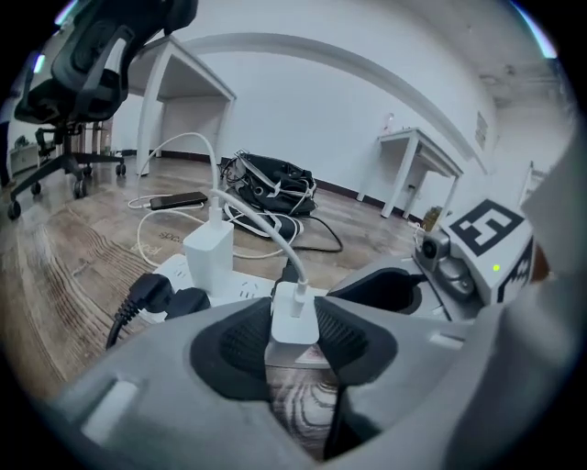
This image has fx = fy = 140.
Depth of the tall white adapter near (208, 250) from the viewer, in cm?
9.8

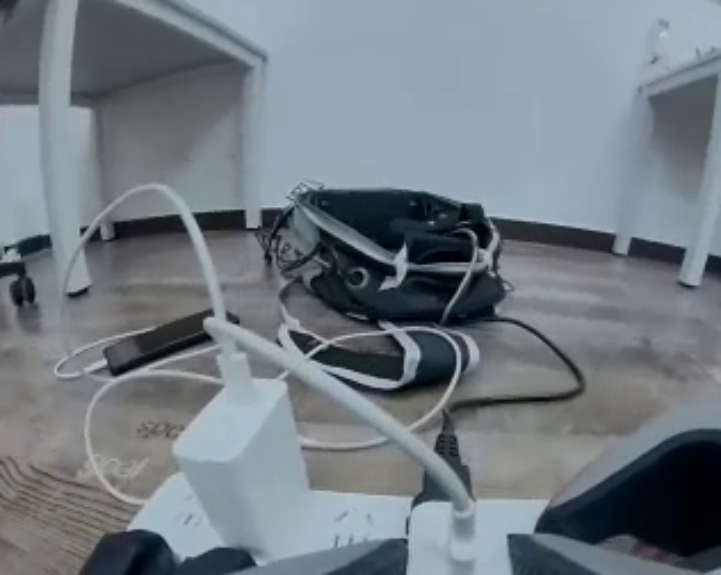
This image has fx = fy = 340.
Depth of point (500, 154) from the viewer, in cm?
134.2

